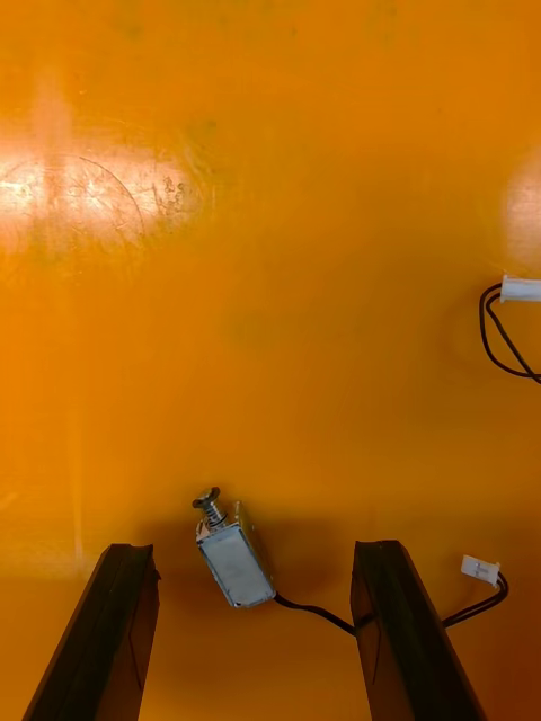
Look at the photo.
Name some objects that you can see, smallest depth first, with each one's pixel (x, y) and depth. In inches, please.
- silver metal solenoid: [229, 545]; 3.9 in
- white wire connector: [477, 568]; 4.4 in

